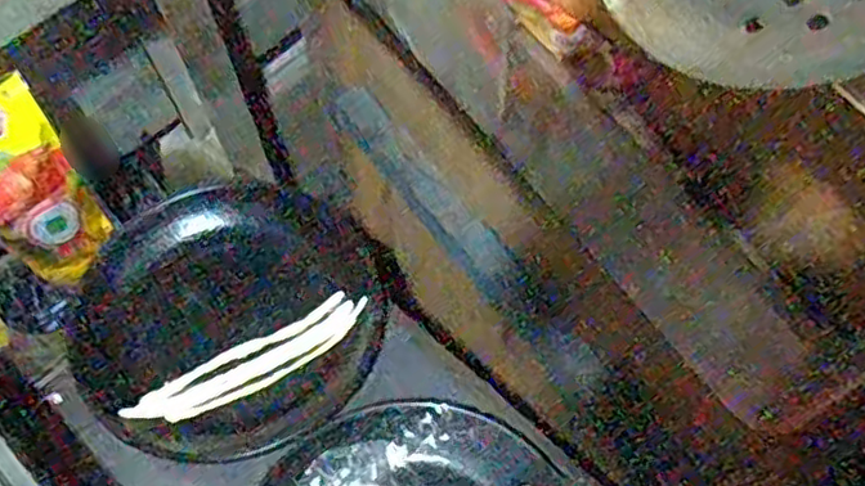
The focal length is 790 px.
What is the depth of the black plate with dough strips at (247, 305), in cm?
66.0
